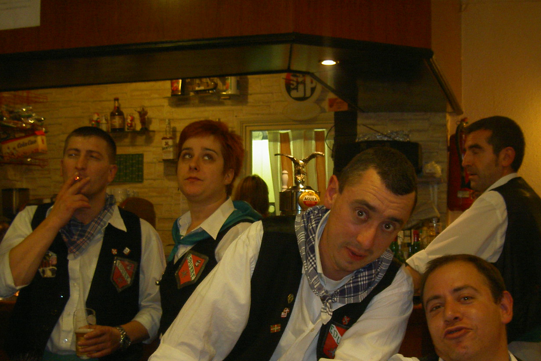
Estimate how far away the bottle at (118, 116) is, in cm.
520.0
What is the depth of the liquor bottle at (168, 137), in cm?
540.0
